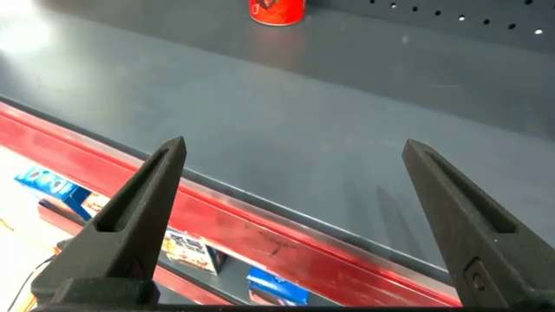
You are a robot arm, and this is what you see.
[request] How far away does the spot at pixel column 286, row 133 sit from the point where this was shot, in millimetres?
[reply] about 193 millimetres
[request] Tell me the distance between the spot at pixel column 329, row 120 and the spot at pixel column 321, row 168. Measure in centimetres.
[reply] about 4.2 centimetres
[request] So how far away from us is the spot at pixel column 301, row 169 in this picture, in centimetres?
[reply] about 17.6 centimetres
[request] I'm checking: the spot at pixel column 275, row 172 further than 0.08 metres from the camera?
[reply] yes
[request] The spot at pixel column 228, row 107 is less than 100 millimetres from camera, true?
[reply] no
